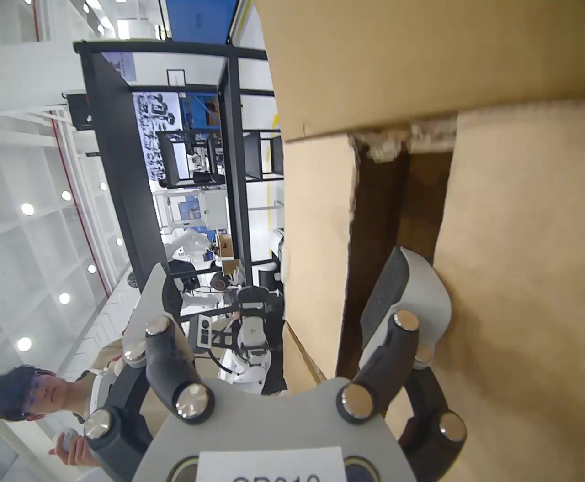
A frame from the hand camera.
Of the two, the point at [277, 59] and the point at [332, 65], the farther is the point at [277, 59].
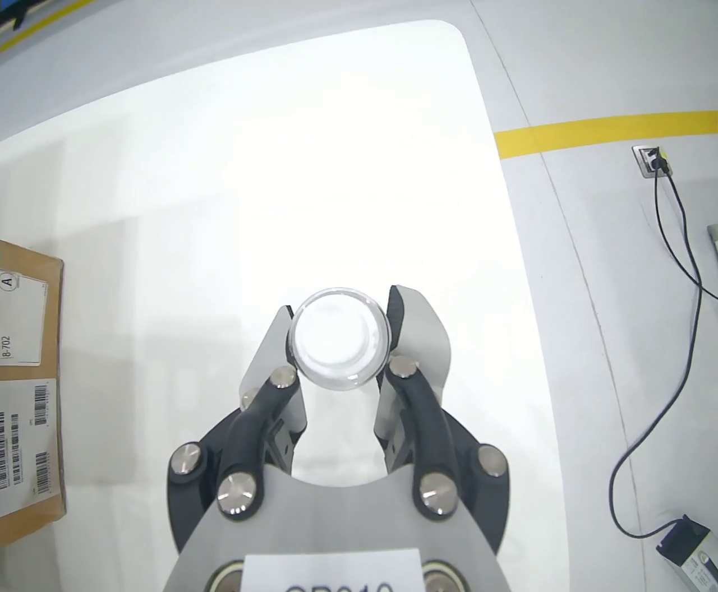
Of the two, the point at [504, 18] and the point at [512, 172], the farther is the point at [504, 18].
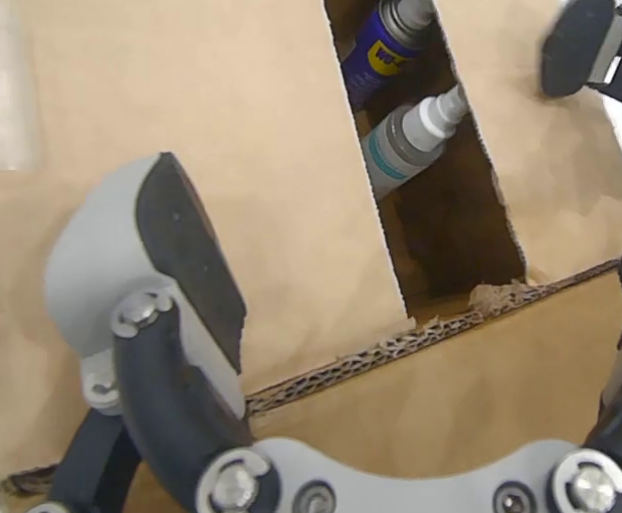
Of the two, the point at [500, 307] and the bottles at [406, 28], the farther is the bottles at [406, 28].
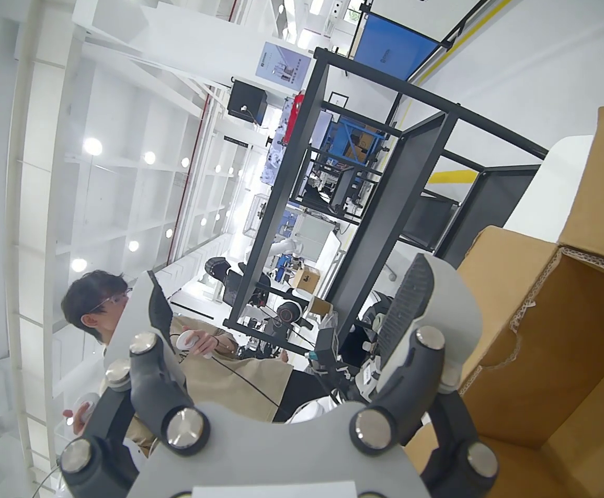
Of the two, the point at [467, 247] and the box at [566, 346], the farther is the point at [467, 247].
